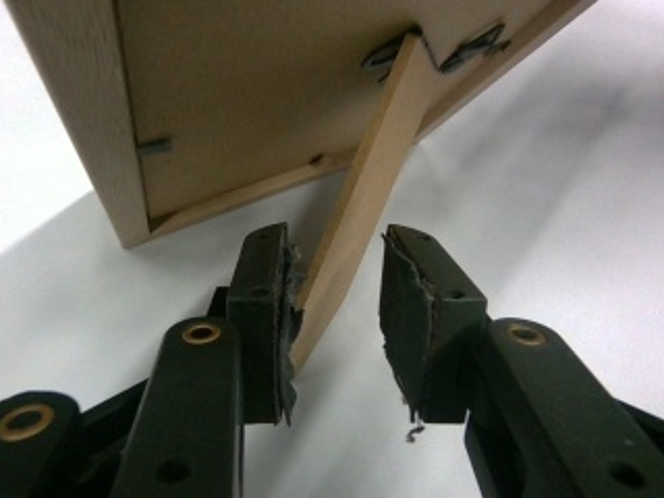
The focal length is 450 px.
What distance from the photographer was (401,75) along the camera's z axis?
8.1 cm

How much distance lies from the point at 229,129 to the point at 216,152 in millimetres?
10

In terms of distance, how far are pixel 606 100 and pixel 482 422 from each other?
0.671 feet

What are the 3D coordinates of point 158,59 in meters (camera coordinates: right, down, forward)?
(-0.026, -0.028, 0.064)

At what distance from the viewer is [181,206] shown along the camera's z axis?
5.28 inches

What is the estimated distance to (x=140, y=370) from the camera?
0.12 metres

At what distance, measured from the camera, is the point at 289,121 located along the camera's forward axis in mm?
111

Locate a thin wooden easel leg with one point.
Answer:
(364, 196)

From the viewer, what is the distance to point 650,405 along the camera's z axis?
14.0 cm

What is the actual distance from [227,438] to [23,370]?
99 millimetres

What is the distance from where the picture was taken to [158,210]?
127mm

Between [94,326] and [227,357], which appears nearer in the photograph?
[227,357]

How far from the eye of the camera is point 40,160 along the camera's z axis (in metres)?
0.15

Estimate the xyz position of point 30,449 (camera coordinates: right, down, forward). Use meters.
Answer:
(-0.035, 0.023, 0.049)

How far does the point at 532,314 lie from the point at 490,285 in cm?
1.5

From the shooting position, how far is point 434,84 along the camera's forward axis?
107 mm

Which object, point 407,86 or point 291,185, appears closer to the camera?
point 407,86

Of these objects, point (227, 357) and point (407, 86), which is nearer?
point (227, 357)
